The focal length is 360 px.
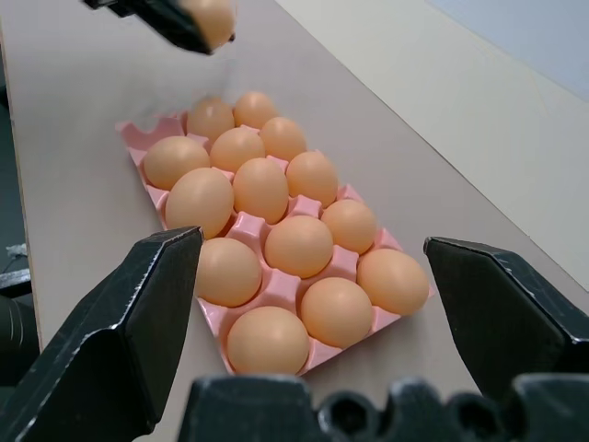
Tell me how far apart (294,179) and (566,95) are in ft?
1.81

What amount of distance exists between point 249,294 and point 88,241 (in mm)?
130

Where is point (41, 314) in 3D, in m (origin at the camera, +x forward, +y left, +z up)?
(0.212, 0.147, -0.056)

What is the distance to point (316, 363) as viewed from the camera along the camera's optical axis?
19.2cm

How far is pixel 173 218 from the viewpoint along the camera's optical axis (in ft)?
0.74

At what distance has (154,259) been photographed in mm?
70

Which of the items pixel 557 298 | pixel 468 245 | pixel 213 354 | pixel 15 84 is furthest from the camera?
pixel 15 84

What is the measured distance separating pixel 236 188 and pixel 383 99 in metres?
0.29

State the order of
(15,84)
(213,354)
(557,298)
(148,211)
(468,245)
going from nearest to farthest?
(557,298) < (468,245) < (213,354) < (148,211) < (15,84)

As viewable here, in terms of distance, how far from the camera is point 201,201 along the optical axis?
8.87 inches

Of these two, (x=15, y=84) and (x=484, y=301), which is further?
(x=15, y=84)

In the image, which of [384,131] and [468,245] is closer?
[468,245]

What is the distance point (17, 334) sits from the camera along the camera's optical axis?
0.39m

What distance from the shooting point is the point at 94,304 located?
0.06 m

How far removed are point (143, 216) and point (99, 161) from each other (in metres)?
0.07

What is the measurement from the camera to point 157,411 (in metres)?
0.07

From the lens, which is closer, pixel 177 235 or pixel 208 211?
pixel 177 235

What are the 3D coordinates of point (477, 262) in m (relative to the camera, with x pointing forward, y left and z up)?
(0.077, -0.040, -0.009)

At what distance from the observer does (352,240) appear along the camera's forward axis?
242 mm

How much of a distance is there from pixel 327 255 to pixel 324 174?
0.07 m

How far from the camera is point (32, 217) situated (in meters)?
0.26

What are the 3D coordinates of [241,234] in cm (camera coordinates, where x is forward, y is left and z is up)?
(23.0, 3.1, -0.9)

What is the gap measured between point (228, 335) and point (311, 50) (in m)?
0.45
